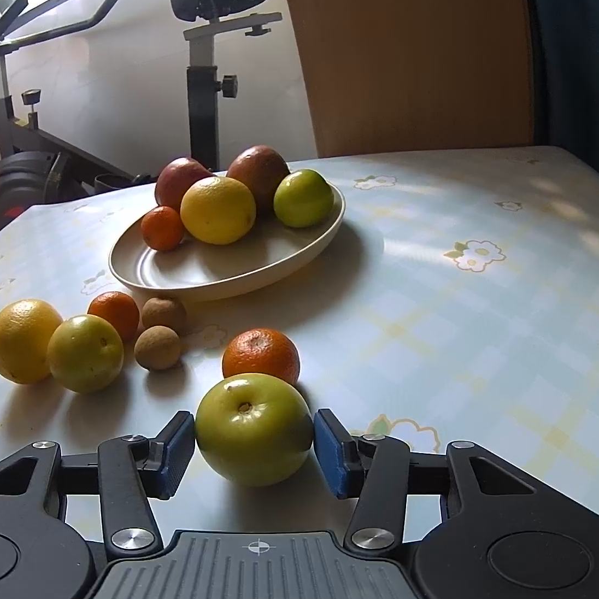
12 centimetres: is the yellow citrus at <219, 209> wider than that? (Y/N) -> N.
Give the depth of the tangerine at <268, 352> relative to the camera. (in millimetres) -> 189 millimetres.
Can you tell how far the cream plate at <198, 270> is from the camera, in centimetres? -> 31.2 centimetres.
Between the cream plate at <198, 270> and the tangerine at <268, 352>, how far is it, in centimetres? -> 14.3 centimetres.
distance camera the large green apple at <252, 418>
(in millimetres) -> 130 millimetres.
